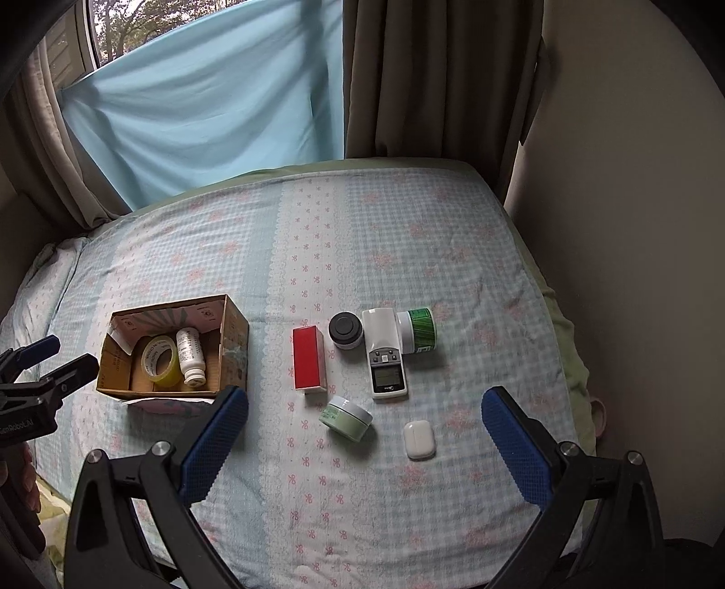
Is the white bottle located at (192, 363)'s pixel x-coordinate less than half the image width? yes
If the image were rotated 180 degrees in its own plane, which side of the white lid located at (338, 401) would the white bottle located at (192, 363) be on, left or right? right
